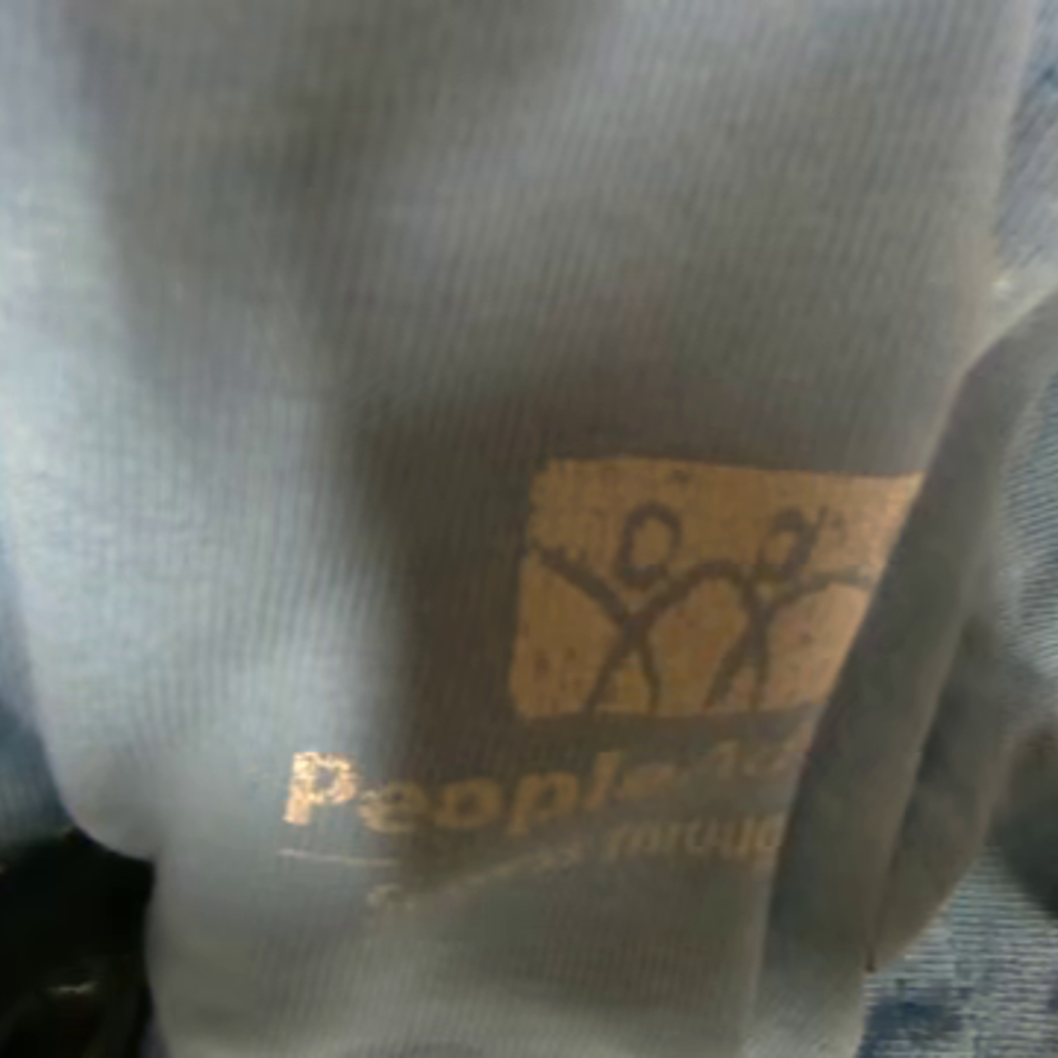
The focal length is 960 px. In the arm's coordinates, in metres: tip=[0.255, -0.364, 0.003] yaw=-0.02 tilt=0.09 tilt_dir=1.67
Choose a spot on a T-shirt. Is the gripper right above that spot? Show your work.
T-shirt: at (468, 454)
Going straight down, the gripper lands at: (617, 869)
Gap right in the image ≈ -0.010 m
Gap up in the image ≈ 0.048 m
Image right, in the arm's axes = (cos(yaw), sin(yaw)) = (cos(-0.02), sin(-0.02)) = (1.000, -0.020)
Image up, in the arm's axes = (-sin(yaw), cos(yaw)) = (0.020, 1.000)
Move = gap right * image right + gap up * image up = -0.010 * (1.000, -0.020) + 0.048 * (0.020, 1.000) = (-0.009, 0.048) m
Target = tip + move = (0.255, -0.364) + (-0.009, 0.048) = (0.246, -0.316) m
Length of the move = sqrt((-0.009)^2 + 0.048^2) = 0.049 m
Lined up (within 0.02 m)? 0.049 >= 0.02, so no
